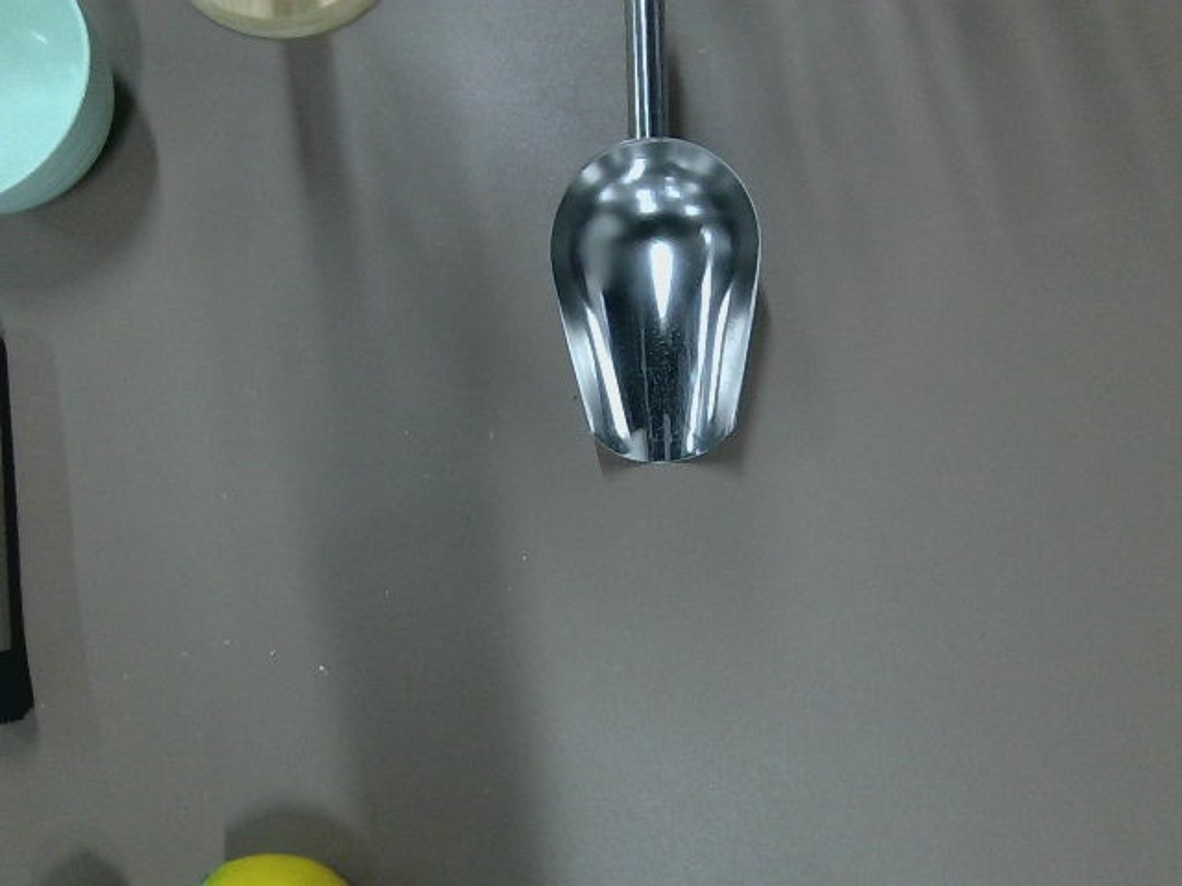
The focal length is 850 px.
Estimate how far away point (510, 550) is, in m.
0.421
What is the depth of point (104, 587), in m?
0.436
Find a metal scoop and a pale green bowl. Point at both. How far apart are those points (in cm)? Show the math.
Metal scoop: pixel (654, 244), depth ≈ 39.4 cm
Pale green bowl: pixel (56, 74), depth ≈ 45.9 cm
Offset across the image ≈ 33.6 cm
Depth offset = 45.9 - 39.4 = 6.5 cm
Total distance = √(offset across the image² + depth offset²) = √(33.6² + 6.5²) = 34.2 cm
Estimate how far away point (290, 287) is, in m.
0.444
